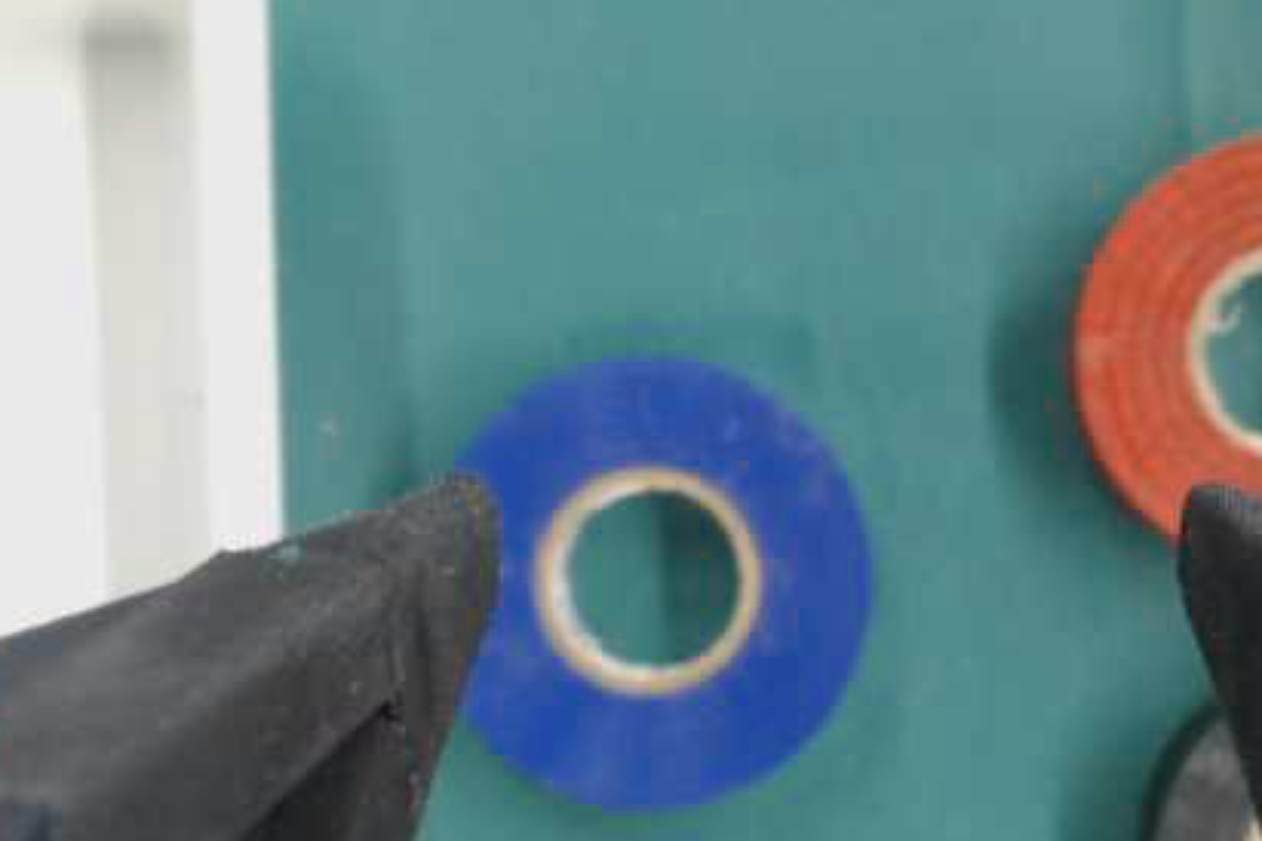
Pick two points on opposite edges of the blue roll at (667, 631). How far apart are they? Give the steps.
Actual span ≈ 7.5 cm
Edges: (664, 360), (670, 805)
Span in the image = sqrt((670 - 664)^2 + (805 - 360)^2) = 445 px
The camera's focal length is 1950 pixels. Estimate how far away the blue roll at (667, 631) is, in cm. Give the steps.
Depth = focal length * actual span / span in the image = 1950 * 7.5 / 445 = 32.9 cm
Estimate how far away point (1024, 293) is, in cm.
35.3
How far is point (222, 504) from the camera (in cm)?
30.9
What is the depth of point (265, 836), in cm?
13.4
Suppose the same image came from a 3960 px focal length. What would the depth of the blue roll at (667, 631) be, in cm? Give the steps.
Depth = focal length * actual span / span in the image = 3960 * 7.5 / 445 = 66.7 cm
